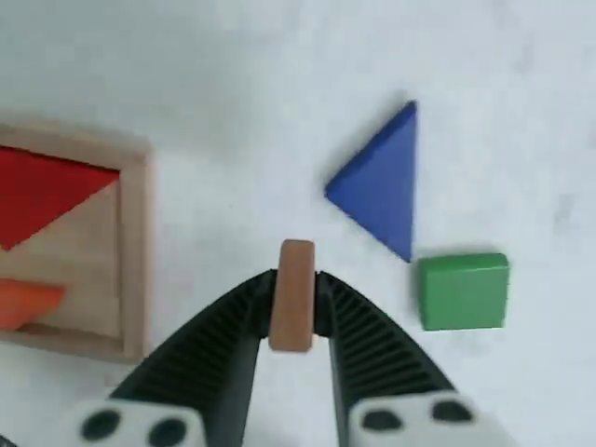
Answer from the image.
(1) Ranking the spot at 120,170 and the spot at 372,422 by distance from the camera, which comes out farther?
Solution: spot at 120,170
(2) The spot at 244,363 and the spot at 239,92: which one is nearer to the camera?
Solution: spot at 244,363
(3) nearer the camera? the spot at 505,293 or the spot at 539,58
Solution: spot at 539,58
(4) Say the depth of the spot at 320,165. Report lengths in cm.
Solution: 15.8
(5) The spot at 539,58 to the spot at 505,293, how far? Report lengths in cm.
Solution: 9.1
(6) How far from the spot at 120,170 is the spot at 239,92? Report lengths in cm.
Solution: 5.3
